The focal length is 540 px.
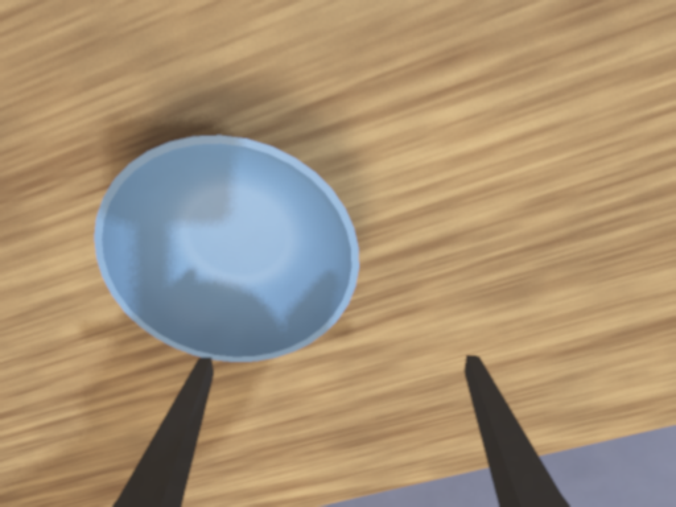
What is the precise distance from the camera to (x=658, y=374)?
293 mm

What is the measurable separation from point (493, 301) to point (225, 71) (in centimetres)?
16.5

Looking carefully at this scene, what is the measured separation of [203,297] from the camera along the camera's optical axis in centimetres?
25.5

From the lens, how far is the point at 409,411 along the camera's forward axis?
306 millimetres

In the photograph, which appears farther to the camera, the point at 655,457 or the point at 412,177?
the point at 655,457

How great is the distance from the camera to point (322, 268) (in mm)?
243

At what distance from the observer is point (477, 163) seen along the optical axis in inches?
9.08

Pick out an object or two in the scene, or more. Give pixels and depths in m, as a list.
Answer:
- bowl (226, 248): 0.247 m

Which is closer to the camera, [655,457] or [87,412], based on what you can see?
[87,412]

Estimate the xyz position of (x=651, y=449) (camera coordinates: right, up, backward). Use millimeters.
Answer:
(363, -227, -622)

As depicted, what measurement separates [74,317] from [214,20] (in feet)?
0.537

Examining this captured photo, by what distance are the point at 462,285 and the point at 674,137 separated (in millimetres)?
109

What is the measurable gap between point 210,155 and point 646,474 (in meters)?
0.623

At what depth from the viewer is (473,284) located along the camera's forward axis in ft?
0.861

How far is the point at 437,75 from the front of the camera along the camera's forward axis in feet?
0.696

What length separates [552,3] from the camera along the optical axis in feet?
0.654

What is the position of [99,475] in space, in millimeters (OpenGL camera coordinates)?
(-148, -138, -333)

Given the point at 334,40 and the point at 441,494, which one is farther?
the point at 441,494
